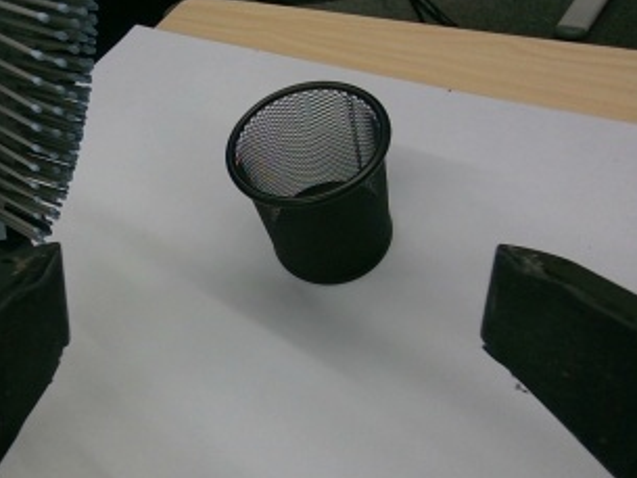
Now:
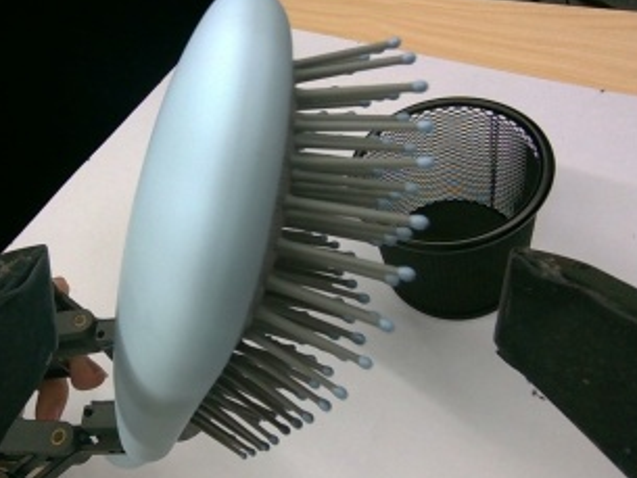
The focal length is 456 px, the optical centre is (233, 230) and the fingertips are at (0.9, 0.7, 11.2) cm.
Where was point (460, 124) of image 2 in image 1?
[324, 105]
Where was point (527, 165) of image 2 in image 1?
[374, 137]
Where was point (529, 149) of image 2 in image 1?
[373, 121]
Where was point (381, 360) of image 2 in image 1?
[255, 318]
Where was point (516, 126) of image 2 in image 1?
[365, 103]
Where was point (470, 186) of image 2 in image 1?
[344, 169]
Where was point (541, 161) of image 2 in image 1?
[381, 129]
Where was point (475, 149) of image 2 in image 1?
[340, 132]
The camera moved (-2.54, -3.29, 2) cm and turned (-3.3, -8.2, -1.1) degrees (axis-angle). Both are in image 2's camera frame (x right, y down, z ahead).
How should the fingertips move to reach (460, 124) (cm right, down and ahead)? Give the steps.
In image 1: (324, 105)
Lens distortion: small
Without the rotation = (324, 105) rotated by (3.3, 8.2, 1.1) degrees = (400, 73)
Parallax in x = 400 - 460 = -60 px
Pixels from centre = 400 - 233 = 167 px
Depth = (focal length * move right - pixels from centre * move ahead) / parallax = (456 * (-2.54) - 167 * 2) / (-60) = (-1158.24 - 334) / (-60) = -1492.24 / (-60) = 24.9 cm
Right of the camera ~ 12.6 cm
Down from the camera ~ -5.9 cm
Offset = (right, down, depth) - fingertips = (12.6, -5.9, 24.9) - (0.9, 0.7, 11.2) = (11.7, -6.6, 13.7) cm
If I closed now, would that point be between the fingertips? no
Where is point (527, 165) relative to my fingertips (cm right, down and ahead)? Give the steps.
In image 1: (374, 137)
Lens distortion: small
Without the rotation = (374, 137) rotated by (3.3, 8.2, 1.1) degrees = (454, 107)
Parallax in x = 454 - 527 = -73 px
Pixels from centre = 454 - 233 = 221 px
Depth = (focal length * move right - pixels from centre * move ahead) / parallax = (456 * (-2.54) - 221 * 2) / (-73) = (-1158.24 - 442) / (-73) = -1600.24 / (-73) = 21.9 cm
Right of the camera ~ 14.3 cm
Down from the camera ~ -3.2 cm
Offset = (right, down, depth) - fingertips = (14.3, -3.2, 21.9) - (0.9, 0.7, 11.2) = (13.4, -3.9, 10.7) cm
If I closed now, would that point be between the fingertips? no
